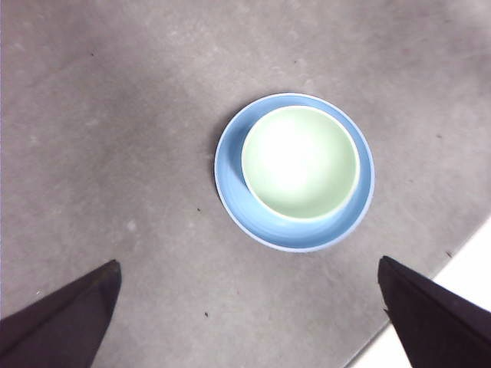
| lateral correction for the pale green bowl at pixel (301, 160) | right |
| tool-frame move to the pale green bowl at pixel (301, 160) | right: 2.5 inches, down: 2.3 inches, forward: 13.0 inches |
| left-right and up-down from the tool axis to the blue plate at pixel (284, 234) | right: 1.5 inches, down: 5.4 inches |
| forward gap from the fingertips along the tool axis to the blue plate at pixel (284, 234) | 10.8 inches |
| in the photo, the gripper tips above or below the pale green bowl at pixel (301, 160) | below |
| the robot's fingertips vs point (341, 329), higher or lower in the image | higher |
